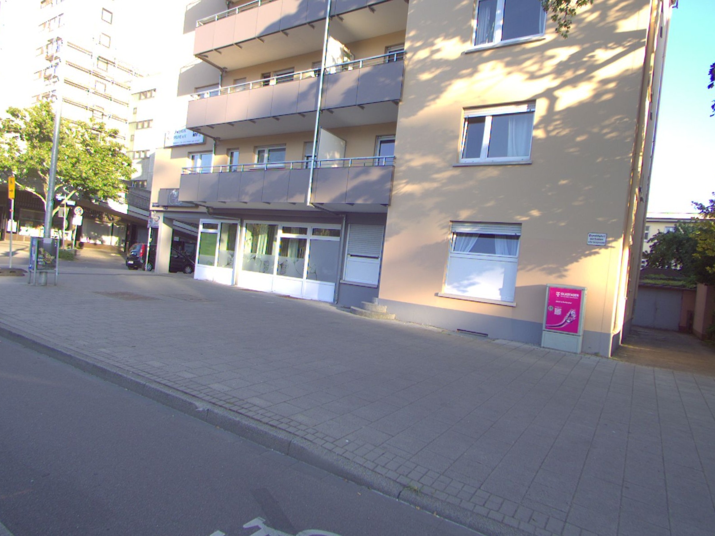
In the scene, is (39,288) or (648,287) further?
(648,287)

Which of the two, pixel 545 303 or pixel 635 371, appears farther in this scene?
pixel 545 303

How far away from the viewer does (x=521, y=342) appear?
10012mm

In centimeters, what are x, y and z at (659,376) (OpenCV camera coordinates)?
(530, 183, 770)

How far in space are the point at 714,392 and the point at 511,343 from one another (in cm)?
363

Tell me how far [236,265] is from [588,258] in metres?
12.9

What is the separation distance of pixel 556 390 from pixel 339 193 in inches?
330

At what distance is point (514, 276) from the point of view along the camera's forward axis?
10.3 meters

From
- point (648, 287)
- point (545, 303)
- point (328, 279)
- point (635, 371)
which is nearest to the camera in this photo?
point (635, 371)

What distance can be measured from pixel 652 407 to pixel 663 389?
1317 mm

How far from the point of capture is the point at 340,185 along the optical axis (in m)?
12.9

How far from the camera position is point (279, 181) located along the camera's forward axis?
14.3 m

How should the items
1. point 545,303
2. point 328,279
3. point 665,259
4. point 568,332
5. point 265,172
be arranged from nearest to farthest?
point 568,332 < point 545,303 < point 328,279 < point 265,172 < point 665,259

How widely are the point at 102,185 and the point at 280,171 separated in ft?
69.5

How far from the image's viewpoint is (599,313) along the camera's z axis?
9.22m

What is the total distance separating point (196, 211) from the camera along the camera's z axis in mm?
19138

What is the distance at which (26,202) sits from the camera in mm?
41691

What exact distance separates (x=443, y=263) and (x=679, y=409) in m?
6.05

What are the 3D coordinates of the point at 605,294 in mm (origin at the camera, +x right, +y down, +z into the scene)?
(5156, 530, 9174)

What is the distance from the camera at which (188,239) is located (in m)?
47.9

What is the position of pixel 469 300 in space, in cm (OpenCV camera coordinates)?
(272, 76, 1070)

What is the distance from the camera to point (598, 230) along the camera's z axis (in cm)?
931

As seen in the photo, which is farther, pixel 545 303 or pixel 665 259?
pixel 665 259
